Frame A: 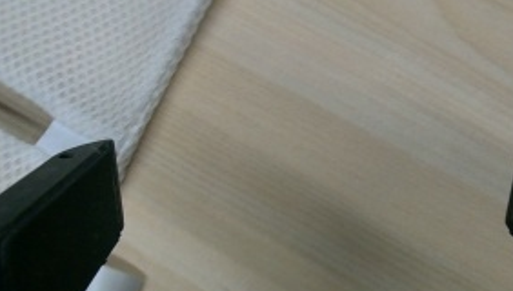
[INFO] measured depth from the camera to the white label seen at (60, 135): 16.4 centimeters
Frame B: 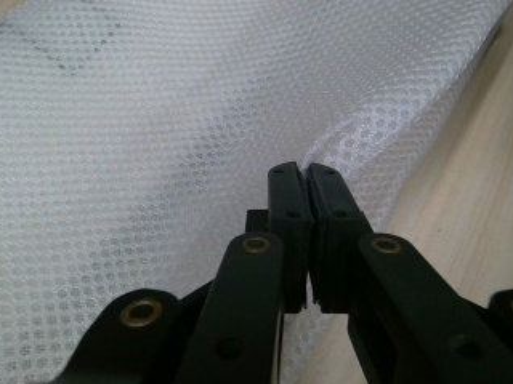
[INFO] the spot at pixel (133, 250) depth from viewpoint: 14.0 centimeters
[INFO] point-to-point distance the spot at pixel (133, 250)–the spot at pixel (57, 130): 6.4 centimeters
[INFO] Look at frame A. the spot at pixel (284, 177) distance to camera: 15.2 centimeters
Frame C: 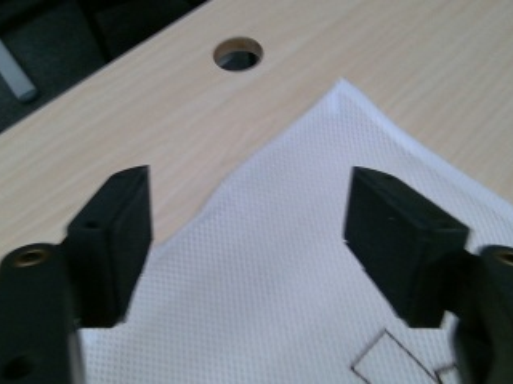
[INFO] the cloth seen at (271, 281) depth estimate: 24.1 centimeters
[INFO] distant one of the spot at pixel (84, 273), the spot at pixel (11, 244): The spot at pixel (11, 244)
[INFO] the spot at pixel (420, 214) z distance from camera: 8.1 centimeters
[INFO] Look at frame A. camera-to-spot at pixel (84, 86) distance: 16.7 centimeters
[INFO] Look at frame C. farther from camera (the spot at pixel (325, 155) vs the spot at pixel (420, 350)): The spot at pixel (325, 155)
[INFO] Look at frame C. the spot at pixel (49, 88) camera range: 116.8 centimeters
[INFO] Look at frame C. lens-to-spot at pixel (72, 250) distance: 6.9 centimeters
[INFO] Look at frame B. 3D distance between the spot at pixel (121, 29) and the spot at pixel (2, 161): 7.9 centimeters
